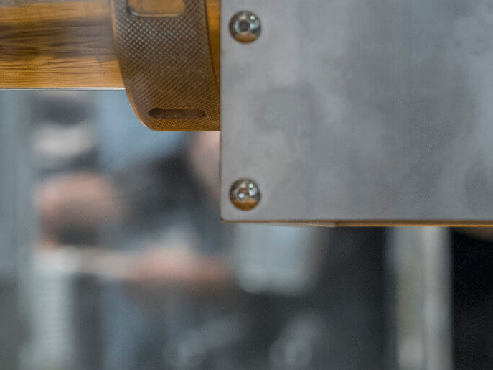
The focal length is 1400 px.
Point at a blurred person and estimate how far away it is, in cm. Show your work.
Pixel: (212, 273)
Opposite edges: (43, 180), (377, 366)
Apparent span = √((377 - 43)² + (366 - 180)²) = 382 px
Physical span ≈ 58.8 cm
Depth = focal length · physical span / apparent span = 1400 · 58.8 / 382 = 215.5 cm
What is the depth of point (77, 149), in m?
2.165
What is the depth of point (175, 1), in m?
0.953
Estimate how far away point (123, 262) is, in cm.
215.6
